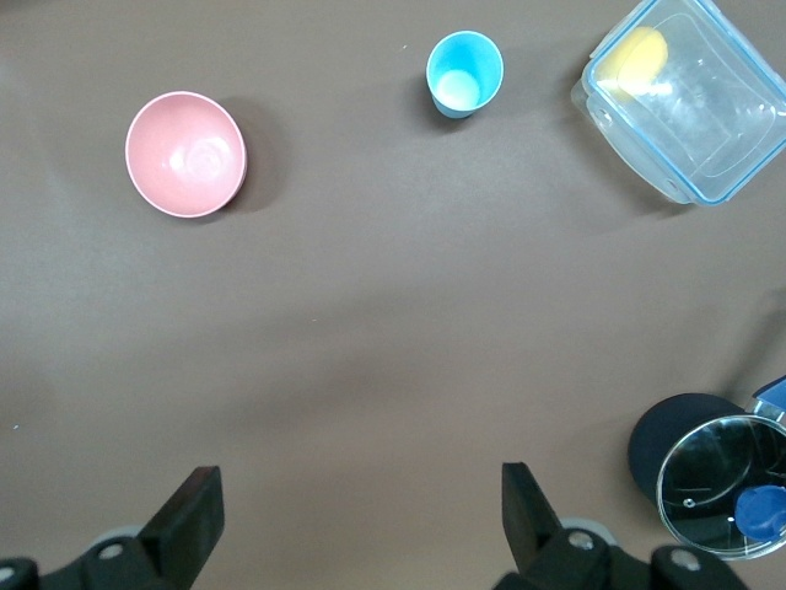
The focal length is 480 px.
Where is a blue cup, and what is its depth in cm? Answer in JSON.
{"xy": [464, 70], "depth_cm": 53.9}
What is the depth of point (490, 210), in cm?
57.0
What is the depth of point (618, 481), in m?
0.613
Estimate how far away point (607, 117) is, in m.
0.491
